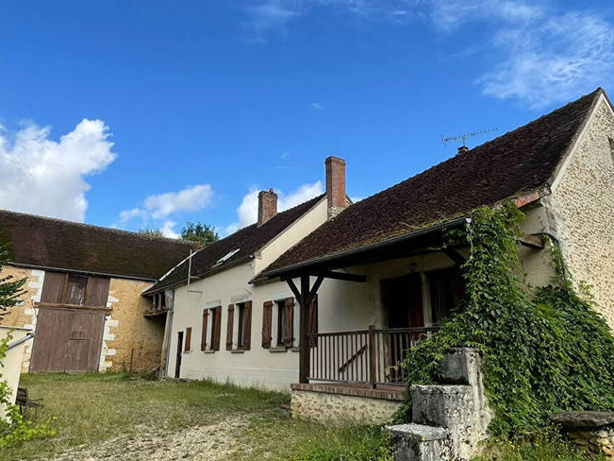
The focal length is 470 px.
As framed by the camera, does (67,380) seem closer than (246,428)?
No

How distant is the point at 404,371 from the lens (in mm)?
6487

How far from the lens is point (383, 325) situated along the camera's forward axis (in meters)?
9.48

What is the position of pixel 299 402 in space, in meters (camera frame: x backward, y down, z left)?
(-8.40, 3.02, 0.13)

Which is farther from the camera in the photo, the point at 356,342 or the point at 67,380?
the point at 67,380

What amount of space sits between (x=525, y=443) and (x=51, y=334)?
17828 millimetres

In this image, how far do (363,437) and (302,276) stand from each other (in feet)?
11.4

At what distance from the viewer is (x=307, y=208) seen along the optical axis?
14.8m

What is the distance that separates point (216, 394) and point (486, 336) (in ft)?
27.7

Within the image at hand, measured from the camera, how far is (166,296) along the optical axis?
18.8 m

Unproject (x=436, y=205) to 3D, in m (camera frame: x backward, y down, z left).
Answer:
(-8.80, -0.47, -2.40)

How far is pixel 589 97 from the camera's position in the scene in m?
9.64

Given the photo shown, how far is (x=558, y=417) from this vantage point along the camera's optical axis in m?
5.22

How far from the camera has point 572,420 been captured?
5036 millimetres

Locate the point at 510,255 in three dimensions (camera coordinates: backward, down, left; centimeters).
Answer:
(-617, 32, -264)

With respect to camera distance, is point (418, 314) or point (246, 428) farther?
point (418, 314)

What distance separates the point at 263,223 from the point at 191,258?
440 cm

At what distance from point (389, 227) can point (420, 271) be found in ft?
3.39

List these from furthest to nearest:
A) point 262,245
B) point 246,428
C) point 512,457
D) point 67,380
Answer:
point 67,380
point 262,245
point 246,428
point 512,457

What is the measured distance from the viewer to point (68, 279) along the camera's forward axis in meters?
18.8

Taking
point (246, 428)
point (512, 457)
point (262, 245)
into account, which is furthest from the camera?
point (262, 245)

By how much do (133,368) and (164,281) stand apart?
3.76m

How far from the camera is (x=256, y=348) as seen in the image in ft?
42.1
